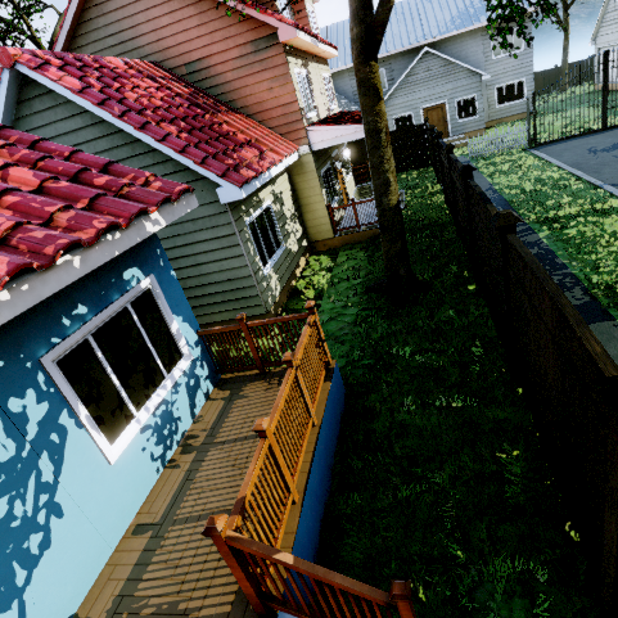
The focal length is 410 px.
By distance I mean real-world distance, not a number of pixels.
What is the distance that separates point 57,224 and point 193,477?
3.17 m

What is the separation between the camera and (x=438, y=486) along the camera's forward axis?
4698 millimetres

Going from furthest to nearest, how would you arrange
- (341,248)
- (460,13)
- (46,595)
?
(460,13)
(341,248)
(46,595)

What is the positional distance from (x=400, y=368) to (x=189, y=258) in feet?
17.7

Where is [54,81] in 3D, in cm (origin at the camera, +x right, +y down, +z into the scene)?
(-470, -423, 793)

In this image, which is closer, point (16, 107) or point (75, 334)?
point (75, 334)

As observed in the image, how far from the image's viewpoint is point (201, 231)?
9133 mm

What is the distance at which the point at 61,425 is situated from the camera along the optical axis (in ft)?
13.5

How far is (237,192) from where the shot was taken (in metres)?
8.24

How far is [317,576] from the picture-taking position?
2.93 metres

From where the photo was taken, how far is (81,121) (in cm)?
850

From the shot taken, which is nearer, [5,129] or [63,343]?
[63,343]

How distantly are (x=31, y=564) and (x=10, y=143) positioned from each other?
467 cm

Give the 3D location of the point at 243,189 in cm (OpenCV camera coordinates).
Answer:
(-130, -241, 836)

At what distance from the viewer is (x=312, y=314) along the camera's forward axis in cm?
591

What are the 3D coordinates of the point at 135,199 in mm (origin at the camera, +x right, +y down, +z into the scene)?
(-2042, -1297, 5007)

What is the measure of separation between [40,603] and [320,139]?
11981 millimetres

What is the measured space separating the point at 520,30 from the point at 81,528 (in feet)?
38.5

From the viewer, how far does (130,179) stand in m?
5.49

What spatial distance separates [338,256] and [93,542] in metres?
10.1

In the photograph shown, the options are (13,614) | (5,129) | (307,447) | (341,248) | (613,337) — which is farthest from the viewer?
(341,248)

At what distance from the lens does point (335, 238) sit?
45.4 feet

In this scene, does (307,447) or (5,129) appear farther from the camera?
(5,129)
